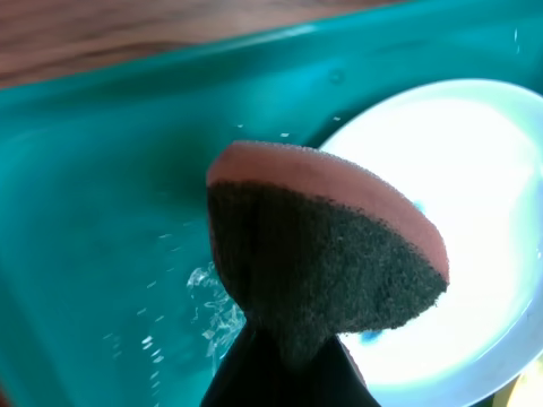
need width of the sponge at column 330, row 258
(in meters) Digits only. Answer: 0.040
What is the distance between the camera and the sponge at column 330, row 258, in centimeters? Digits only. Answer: 6.9
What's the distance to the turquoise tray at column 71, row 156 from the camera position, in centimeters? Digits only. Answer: 14.9
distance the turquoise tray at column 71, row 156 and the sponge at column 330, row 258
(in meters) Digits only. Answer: 0.129
